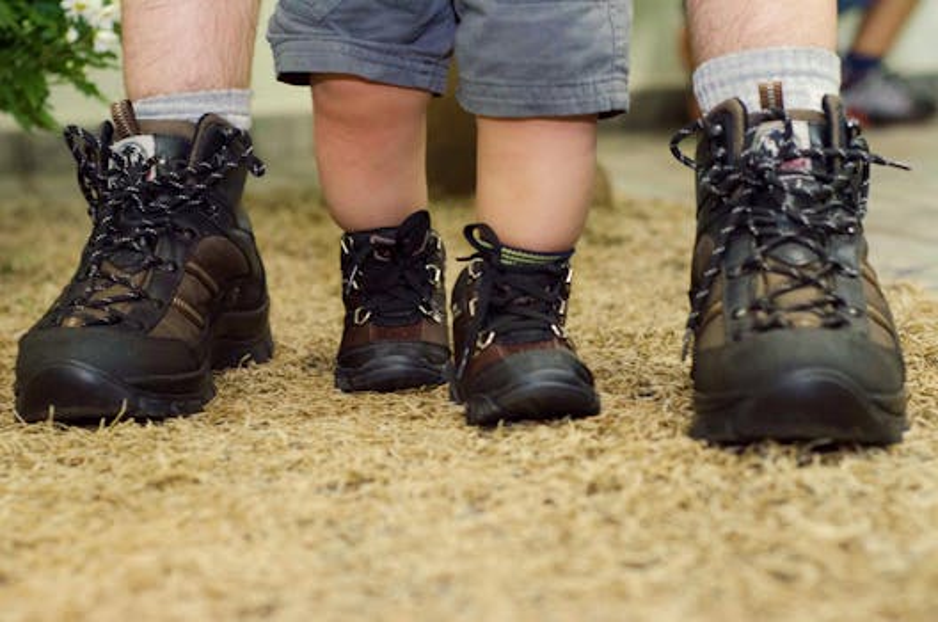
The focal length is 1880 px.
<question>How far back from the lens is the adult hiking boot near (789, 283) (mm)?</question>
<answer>982 mm</answer>
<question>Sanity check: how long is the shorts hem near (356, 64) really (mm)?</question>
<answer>102 mm</answer>
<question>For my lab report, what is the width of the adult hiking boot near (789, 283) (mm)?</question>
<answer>96 mm</answer>
